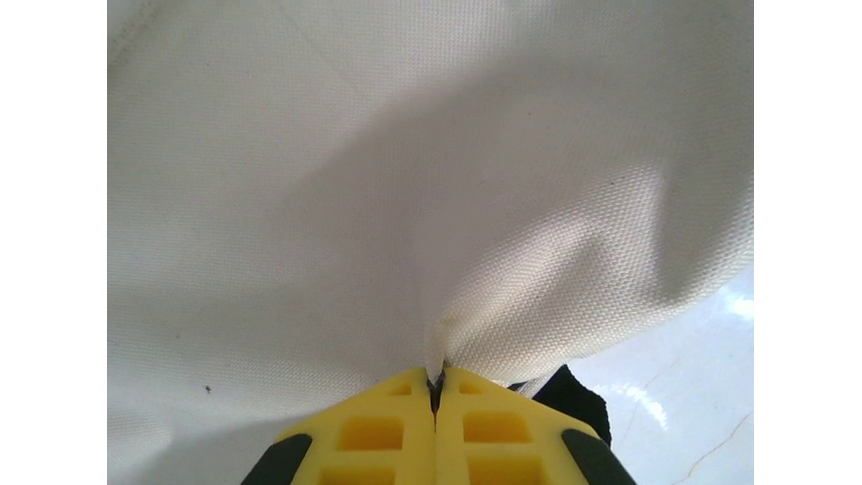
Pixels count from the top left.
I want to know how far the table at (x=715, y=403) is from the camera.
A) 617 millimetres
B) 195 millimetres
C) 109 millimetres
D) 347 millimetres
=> B
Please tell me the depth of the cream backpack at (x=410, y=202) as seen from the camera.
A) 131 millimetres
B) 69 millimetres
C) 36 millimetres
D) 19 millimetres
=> A
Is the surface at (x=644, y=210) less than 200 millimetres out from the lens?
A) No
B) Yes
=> B
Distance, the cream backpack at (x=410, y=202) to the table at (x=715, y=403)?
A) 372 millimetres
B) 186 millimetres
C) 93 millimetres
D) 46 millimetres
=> B
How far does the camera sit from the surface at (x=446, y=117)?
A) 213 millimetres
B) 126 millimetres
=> B
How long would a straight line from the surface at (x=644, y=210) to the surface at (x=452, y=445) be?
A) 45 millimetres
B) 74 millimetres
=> B
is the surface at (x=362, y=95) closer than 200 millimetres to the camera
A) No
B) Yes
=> B
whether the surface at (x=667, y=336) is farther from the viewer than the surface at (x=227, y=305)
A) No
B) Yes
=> B
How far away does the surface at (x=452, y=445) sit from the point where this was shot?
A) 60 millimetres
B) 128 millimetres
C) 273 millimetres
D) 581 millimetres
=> A
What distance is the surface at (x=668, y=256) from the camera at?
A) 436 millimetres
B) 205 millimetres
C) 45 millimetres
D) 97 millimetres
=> D
